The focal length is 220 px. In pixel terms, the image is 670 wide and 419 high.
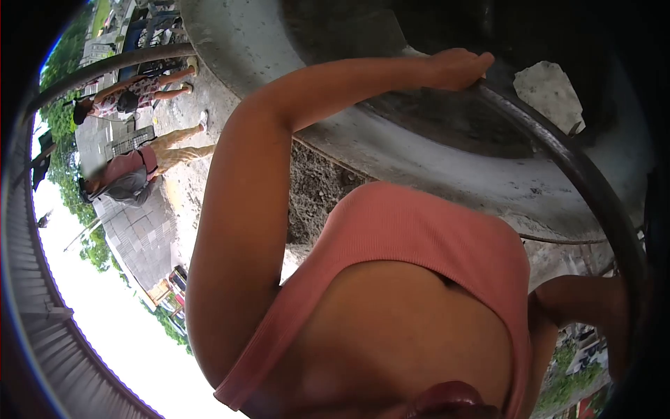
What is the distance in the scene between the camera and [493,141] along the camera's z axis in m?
0.512

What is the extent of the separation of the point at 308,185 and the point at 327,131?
106.8 cm

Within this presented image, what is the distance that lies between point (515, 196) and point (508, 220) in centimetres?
11.2

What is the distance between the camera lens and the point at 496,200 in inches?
10.44

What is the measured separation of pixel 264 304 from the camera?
14.0 centimetres

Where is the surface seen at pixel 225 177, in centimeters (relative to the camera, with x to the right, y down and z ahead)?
(-9.3, -3.8, 16.4)

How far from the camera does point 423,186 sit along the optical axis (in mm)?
273

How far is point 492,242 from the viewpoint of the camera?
0.523 feet

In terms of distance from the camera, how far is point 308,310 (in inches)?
5.59

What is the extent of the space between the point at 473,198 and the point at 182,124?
2.983 m

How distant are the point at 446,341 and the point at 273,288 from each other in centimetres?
14.1

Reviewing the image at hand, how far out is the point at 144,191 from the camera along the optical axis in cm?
118.2

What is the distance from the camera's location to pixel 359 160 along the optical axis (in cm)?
28.9

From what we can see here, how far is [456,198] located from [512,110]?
14.7 centimetres

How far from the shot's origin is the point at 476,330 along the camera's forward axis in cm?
12.8

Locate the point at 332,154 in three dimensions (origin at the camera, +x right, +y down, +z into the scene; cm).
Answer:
(-0.1, -9.1, 28.3)

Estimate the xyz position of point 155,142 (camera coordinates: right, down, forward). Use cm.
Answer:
(-147.8, -65.8, 122.5)
